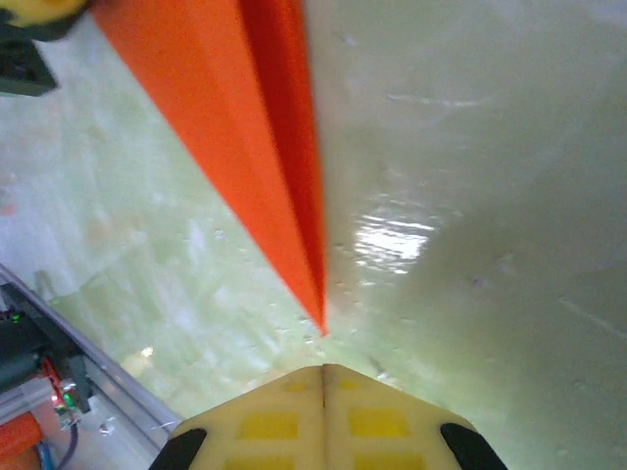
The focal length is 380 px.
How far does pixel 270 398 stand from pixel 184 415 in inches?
6.05

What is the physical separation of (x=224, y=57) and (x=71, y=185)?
0.15 m

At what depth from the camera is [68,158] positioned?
0.643 ft

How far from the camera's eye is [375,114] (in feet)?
0.26

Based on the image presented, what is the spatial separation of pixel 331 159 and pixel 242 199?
36 millimetres

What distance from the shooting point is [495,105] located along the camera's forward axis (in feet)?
0.21

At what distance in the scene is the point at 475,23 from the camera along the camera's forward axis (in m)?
0.06

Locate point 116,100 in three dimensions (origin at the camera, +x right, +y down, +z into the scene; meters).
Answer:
(-0.077, -0.052, 0.146)

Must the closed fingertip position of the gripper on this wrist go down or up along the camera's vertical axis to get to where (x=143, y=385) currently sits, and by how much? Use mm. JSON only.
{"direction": "down", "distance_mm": 55}

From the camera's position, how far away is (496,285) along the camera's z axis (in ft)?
0.24

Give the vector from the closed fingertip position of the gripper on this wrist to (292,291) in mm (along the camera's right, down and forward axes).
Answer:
(-9, -20, 19)

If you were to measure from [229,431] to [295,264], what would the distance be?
0.05 m

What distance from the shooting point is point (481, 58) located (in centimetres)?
6.3

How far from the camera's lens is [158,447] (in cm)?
25.1

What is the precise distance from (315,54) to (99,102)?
4.52 inches

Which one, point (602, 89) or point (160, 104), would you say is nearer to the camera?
point (602, 89)

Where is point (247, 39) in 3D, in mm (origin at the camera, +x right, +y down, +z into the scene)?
(-17, -47, 92)

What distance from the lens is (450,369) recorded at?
0.283ft

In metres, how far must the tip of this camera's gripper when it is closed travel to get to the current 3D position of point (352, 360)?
0.01

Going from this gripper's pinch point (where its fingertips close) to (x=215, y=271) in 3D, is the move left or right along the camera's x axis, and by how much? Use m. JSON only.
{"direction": "left", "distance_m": 0.038}

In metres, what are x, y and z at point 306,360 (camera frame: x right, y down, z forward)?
(-0.003, 0.039, 0.119)

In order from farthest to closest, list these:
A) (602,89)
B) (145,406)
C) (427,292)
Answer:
(145,406) > (427,292) > (602,89)

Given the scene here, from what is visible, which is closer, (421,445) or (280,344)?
(421,445)

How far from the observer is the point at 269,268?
0.12 m

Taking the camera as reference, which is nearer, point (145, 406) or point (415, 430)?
point (415, 430)

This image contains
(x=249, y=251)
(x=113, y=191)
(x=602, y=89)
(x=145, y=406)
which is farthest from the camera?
(x=145, y=406)

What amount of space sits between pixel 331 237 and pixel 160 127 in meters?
0.08
